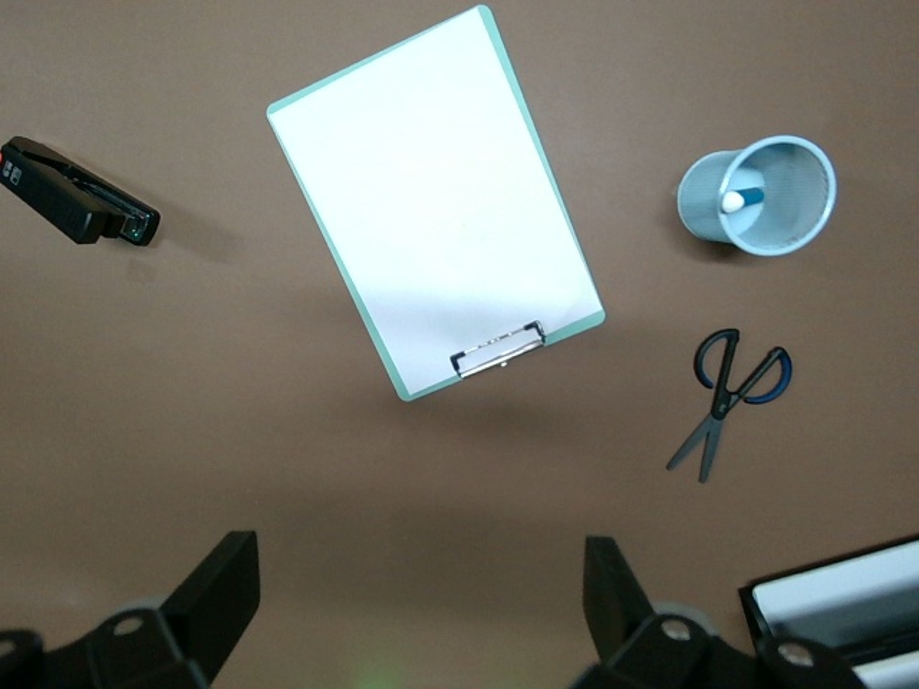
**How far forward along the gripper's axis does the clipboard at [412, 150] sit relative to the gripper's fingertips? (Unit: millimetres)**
377 millimetres or so.

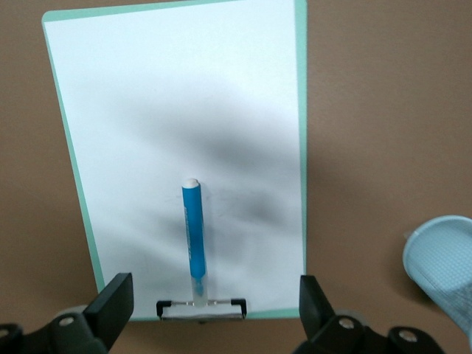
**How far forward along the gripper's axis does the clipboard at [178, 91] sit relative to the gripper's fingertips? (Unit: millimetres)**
103 millimetres or so.

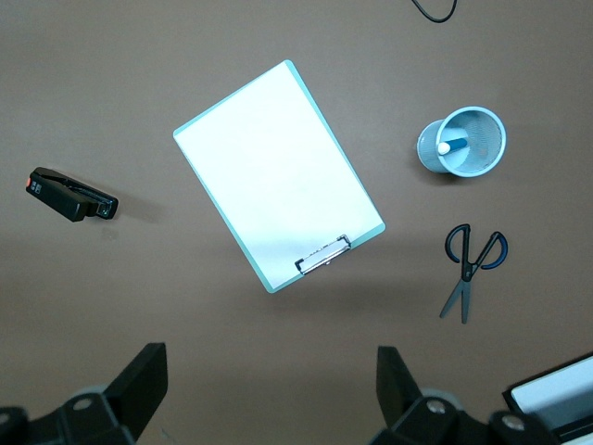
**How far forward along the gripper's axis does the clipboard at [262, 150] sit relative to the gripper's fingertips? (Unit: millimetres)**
428 millimetres or so.

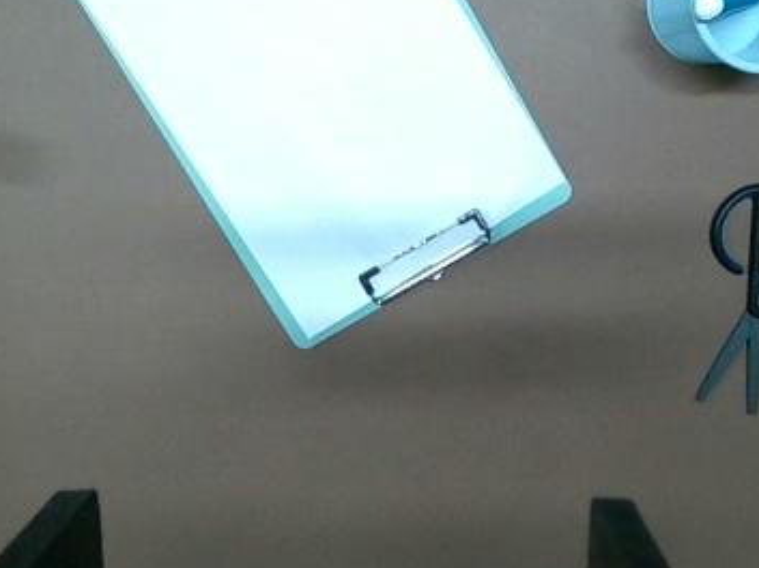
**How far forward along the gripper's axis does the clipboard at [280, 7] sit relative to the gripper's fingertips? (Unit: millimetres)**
411 millimetres or so.

